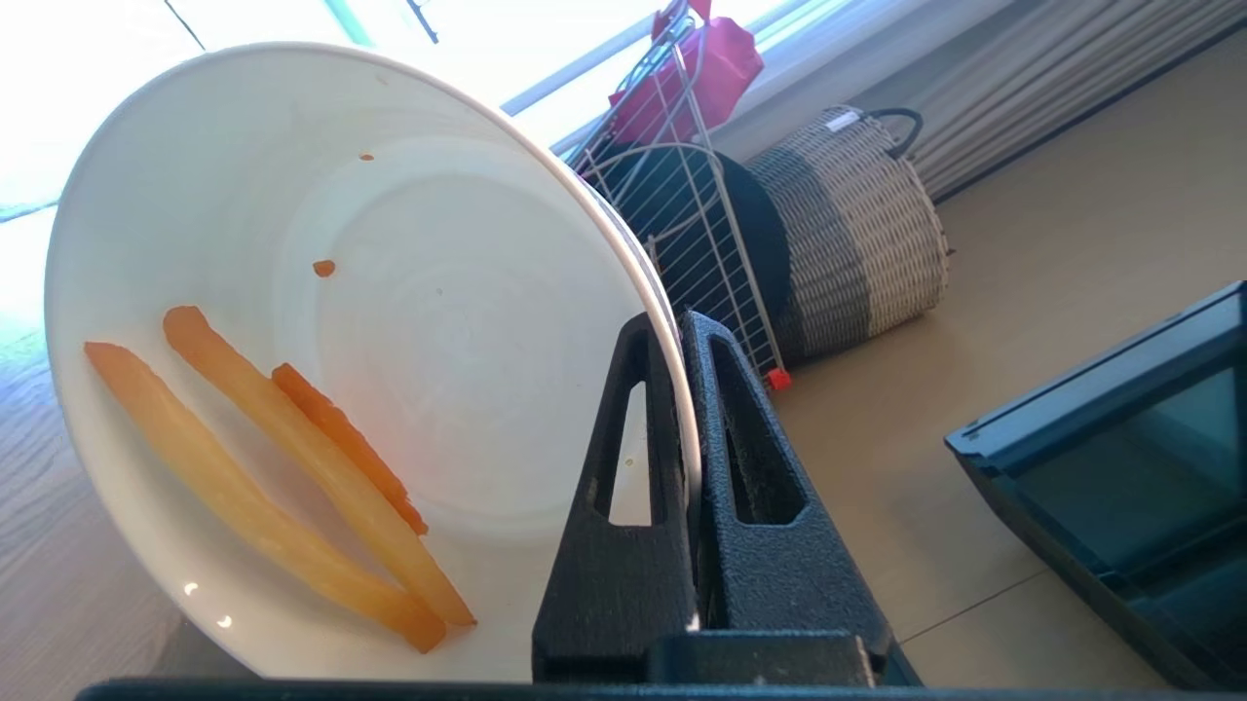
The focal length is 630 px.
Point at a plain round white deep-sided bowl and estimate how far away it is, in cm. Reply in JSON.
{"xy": [292, 157], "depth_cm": 11.6}
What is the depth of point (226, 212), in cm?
11.9
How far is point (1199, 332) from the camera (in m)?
0.697
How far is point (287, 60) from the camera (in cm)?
9.3
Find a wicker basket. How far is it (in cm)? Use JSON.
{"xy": [838, 176], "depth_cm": 102.3}
